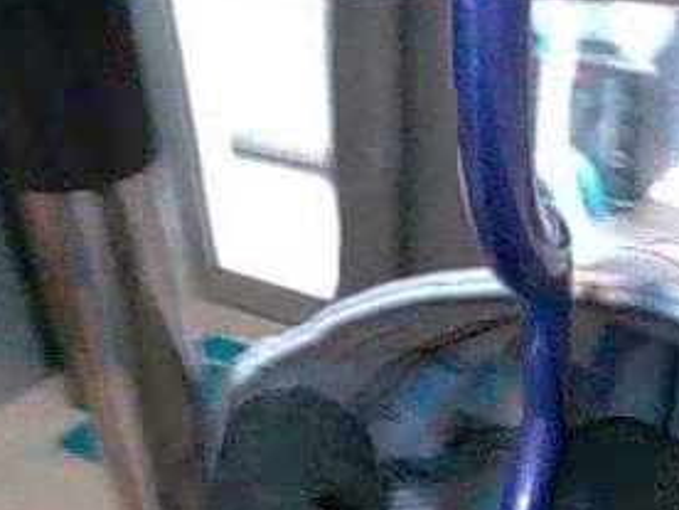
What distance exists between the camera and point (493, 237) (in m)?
0.069

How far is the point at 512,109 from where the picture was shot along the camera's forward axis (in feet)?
0.212

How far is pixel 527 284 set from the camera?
2.84 inches

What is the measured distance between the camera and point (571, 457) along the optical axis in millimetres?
83

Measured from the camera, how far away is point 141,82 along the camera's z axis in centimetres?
14.5

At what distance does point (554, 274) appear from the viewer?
0.237 feet

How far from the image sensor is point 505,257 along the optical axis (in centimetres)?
7.0

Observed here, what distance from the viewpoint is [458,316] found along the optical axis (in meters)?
0.113

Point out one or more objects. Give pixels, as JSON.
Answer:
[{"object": "hanger", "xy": [508, 144]}]
